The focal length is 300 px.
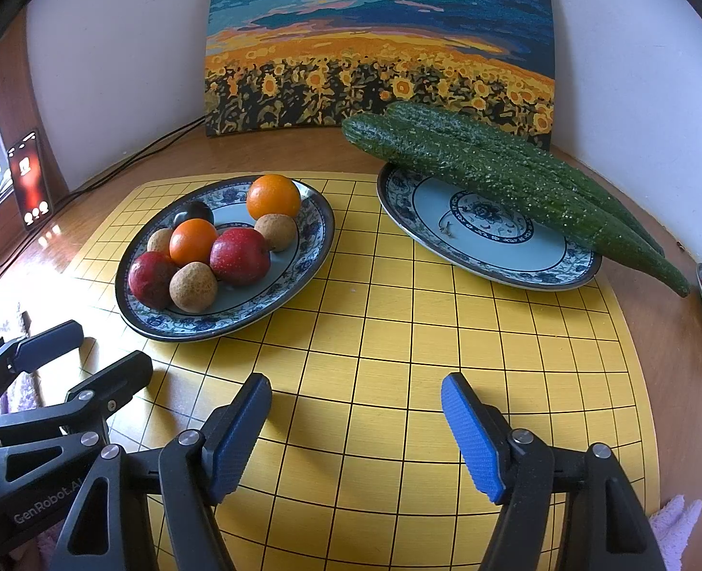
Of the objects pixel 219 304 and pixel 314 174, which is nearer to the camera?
pixel 219 304

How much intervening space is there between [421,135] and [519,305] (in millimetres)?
129

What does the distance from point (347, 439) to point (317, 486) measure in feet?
0.075

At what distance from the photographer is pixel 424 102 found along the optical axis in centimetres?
31.4

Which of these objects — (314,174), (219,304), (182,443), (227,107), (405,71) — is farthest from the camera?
(227,107)

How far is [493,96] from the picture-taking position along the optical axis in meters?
0.296

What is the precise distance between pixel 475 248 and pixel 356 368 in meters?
0.105

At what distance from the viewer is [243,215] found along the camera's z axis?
0.199 m

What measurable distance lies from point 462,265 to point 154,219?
21.4 centimetres

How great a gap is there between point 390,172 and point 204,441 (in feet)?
0.671

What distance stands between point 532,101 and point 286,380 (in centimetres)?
43.3

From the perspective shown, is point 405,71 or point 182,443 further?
point 405,71

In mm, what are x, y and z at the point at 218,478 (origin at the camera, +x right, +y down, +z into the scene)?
(-34, 48, 57)

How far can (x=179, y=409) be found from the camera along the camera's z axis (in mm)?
111

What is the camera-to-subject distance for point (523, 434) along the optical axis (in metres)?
0.067

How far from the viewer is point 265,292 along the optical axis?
14.9cm

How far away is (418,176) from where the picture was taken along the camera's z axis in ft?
0.736

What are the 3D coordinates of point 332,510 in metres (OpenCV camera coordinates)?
(-0.007, 0.083, 0.087)

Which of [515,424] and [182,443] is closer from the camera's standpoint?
[182,443]

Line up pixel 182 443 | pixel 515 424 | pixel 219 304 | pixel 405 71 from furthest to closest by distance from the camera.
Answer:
pixel 405 71
pixel 219 304
pixel 515 424
pixel 182 443

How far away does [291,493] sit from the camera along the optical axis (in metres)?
0.091

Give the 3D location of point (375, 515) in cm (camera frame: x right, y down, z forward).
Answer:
(0.8, 8.5, 8.5)

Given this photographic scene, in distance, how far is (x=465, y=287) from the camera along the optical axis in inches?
6.23
